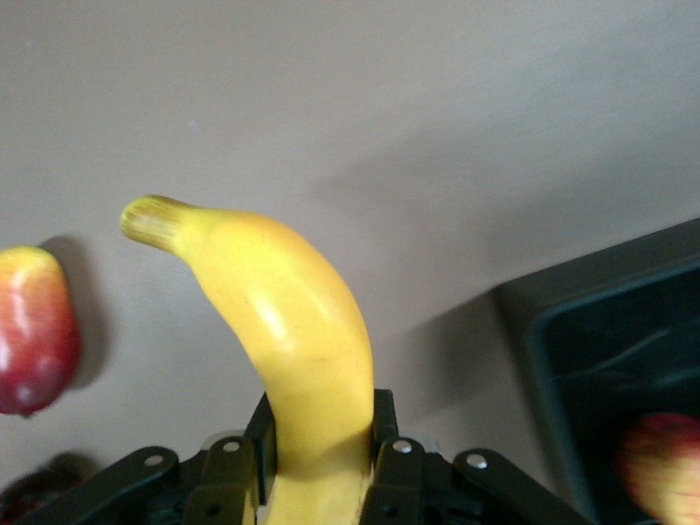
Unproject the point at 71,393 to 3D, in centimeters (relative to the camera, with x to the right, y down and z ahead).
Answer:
(-22.6, 10.1, 33.6)

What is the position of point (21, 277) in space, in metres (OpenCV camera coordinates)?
(-0.221, 0.007, 0.280)

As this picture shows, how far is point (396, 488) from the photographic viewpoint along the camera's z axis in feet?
0.303

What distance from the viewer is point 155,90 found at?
0.978ft

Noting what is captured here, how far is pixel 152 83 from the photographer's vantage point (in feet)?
0.976

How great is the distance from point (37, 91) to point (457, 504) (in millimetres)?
370

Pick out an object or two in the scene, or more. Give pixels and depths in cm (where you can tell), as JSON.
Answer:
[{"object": "box", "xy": [546, 328]}, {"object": "apple", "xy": [661, 465], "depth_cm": 26.8}, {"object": "banana", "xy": [291, 340], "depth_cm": 12.5}]

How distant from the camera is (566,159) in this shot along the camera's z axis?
294 mm

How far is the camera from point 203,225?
135mm

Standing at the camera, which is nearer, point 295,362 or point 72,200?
point 295,362

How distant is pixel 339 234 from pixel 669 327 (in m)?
0.250

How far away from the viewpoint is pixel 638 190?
11.61 inches

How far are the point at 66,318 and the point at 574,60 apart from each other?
395 millimetres

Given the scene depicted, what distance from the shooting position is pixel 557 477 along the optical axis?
301 millimetres

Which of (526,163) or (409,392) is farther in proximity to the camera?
(409,392)

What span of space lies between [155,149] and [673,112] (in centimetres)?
36.1

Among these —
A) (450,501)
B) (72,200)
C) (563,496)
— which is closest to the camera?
(450,501)

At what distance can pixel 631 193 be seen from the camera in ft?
0.969
